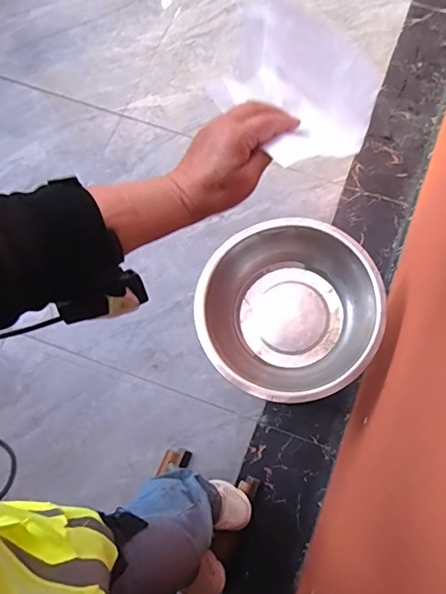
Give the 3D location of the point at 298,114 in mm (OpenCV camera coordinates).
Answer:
(75, -173, 442)

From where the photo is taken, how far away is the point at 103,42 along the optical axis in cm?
183.6

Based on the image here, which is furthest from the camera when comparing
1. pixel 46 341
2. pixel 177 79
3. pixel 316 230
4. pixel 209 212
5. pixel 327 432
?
pixel 177 79

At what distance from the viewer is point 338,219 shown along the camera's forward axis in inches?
58.12

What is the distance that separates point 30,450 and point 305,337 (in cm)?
89.5

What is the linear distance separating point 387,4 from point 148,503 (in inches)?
71.26

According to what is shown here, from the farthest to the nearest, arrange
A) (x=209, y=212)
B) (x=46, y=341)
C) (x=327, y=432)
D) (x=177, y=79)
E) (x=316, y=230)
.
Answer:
(x=177, y=79) → (x=46, y=341) → (x=327, y=432) → (x=316, y=230) → (x=209, y=212)

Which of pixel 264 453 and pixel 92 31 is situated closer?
pixel 264 453

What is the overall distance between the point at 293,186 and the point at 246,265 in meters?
0.681

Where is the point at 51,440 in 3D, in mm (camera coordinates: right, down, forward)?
(-473, 413, 1394)

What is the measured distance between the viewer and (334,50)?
0.379 m

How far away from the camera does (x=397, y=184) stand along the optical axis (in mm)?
1471

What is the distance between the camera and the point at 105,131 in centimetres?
174.2

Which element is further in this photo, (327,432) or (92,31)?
(92,31)

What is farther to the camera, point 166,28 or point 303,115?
point 166,28

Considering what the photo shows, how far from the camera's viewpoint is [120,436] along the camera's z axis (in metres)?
1.374

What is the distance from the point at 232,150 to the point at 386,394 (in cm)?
59.4

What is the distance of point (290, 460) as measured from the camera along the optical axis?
4.229ft

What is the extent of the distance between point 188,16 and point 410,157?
99.0 cm

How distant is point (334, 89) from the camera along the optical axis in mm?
399

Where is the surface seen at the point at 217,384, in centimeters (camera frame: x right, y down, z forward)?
(-0.6, 26.3, 137.8)

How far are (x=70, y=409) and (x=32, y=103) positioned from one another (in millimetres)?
1101

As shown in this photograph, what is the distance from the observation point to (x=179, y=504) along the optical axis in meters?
0.762
